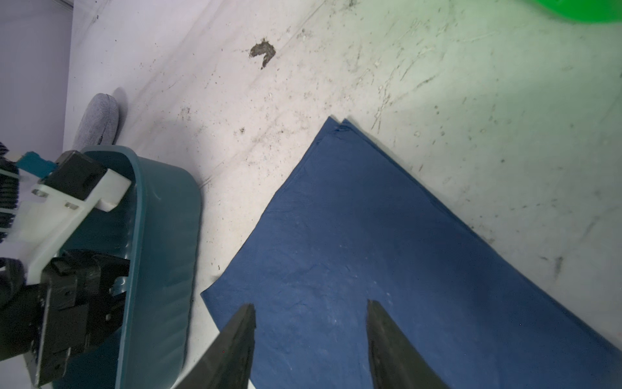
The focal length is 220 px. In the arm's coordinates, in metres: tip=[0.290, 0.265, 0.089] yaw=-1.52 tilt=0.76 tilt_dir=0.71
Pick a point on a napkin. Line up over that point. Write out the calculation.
Napkin: at (370, 252)
Spot straight below the gripper: (353, 274)
Offset right in the picture ≈ 0.013 m
Offset up in the picture ≈ 0.014 m
Picture right, in the arm's axes = (cos(yaw), sin(yaw)) = (cos(-1.52), sin(-1.52)) = (0.051, -0.999)
Picture up, in the arm's axes = (-sin(yaw), cos(yaw)) = (0.999, 0.051)
Move = offset right * picture right + offset up * picture up = 0.013 * (0.051, -0.999) + 0.014 * (0.999, 0.051) = (0.015, -0.012) m
New position = tip + move = (0.290, 0.265) + (0.015, -0.012) = (0.305, 0.253) m
Length of the move = sqrt(0.015^2 + (-0.012)^2) = 0.019 m
Lined up to begin with (within 0.02 m)? 0.019 < 0.02, so yes
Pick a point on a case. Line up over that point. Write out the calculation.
Case: at (97, 124)
Spot straight below the gripper: (353, 274)
Offset right in the picture ≈ -0.354 m
Offset up in the picture ≈ 0.158 m
Picture right, in the arm's axes = (cos(yaw), sin(yaw)) = (cos(-1.52), sin(-1.52)) = (0.051, -0.999)
Picture up, in the arm's axes = (-sin(yaw), cos(yaw)) = (0.999, 0.051)
Move = offset right * picture right + offset up * picture up = -0.354 * (0.051, -0.999) + 0.158 * (0.999, 0.051) = (0.140, 0.362) m
New position = tip + move = (0.290, 0.265) + (0.140, 0.362) = (0.430, 0.627) m
Length of the move = sqrt(0.140^2 + 0.362^2) = 0.388 m
Lined up to begin with (within 0.02 m)? 0.388 >= 0.02, so no
